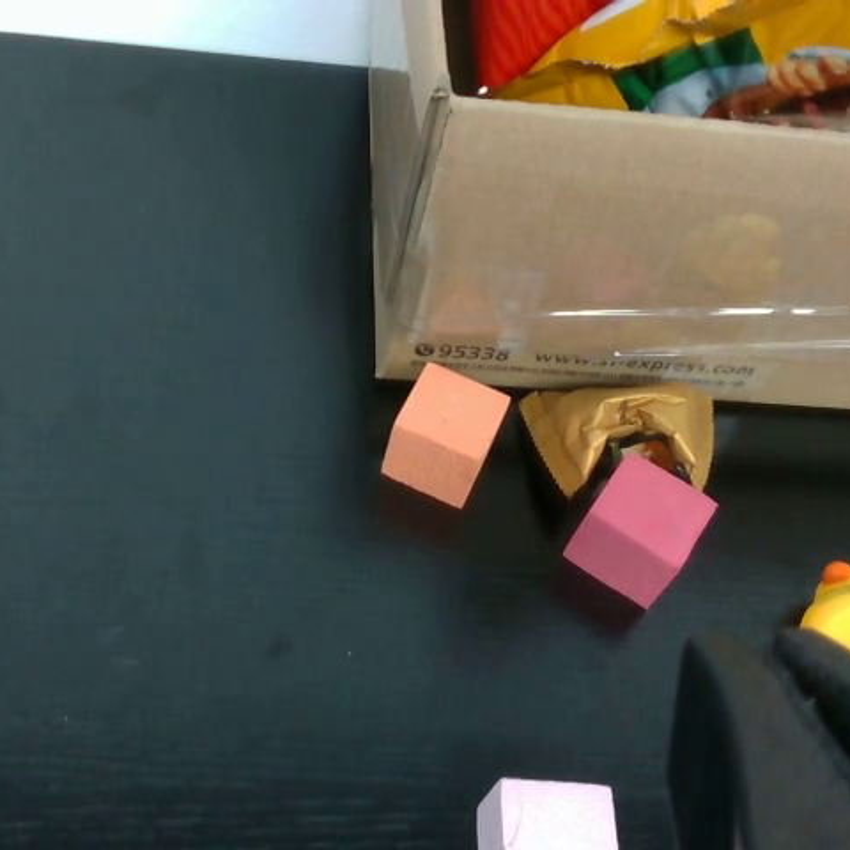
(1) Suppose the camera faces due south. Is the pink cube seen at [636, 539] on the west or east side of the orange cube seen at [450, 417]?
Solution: west
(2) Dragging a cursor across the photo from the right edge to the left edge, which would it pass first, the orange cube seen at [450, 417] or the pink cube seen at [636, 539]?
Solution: the pink cube
